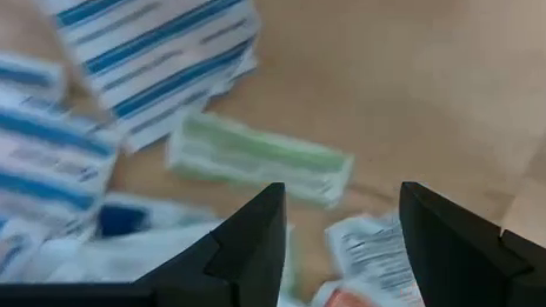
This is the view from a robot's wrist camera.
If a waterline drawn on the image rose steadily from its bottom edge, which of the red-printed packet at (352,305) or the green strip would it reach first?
The red-printed packet.
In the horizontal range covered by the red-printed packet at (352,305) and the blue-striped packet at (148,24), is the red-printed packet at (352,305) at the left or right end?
Right.
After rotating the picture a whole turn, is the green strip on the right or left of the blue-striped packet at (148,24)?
Right.
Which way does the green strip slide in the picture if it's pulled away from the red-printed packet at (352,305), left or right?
Left.
